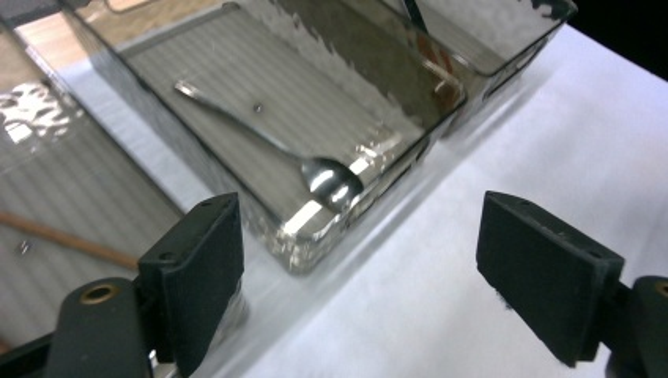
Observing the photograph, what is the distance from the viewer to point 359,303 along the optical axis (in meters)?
0.228

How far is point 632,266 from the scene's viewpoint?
10.61 inches

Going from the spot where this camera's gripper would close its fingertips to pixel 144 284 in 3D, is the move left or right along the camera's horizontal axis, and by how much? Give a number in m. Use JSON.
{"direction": "left", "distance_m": 0.046}

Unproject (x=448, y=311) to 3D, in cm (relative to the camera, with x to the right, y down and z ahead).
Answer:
(7.8, 8.3, 23.3)

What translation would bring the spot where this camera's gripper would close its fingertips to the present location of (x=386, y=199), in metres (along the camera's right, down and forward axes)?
(0.032, 0.000, 0.154)

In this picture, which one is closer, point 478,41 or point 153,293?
point 153,293

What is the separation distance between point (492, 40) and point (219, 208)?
38.0cm

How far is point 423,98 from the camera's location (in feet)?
0.870

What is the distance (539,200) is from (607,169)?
0.090 m

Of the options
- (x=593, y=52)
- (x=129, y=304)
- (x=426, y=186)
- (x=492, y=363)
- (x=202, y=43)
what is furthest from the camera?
(x=593, y=52)

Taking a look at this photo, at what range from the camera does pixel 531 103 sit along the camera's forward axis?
0.343m

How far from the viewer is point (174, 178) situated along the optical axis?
0.249 metres

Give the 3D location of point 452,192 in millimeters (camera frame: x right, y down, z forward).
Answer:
(97, 3, 280)

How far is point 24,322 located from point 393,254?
0.746ft

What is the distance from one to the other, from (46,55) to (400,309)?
0.353 m

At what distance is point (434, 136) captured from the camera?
0.222 metres

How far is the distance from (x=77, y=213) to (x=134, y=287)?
210 millimetres

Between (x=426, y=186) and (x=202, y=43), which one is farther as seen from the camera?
(x=202, y=43)

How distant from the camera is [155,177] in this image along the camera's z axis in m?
0.248

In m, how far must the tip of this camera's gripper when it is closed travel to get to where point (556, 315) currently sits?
0.059

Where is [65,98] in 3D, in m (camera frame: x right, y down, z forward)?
(-0.212, -0.072, 0.268)

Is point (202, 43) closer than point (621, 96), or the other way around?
point (202, 43)

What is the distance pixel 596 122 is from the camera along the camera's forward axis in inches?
13.49

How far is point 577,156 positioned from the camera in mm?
318

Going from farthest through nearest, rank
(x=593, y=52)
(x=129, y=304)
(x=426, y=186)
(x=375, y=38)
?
(x=593, y=52) > (x=426, y=186) > (x=375, y=38) > (x=129, y=304)

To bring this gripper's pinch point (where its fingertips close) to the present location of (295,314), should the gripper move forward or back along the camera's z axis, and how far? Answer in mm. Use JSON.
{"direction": "forward", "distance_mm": 105}

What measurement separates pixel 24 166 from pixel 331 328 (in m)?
0.241
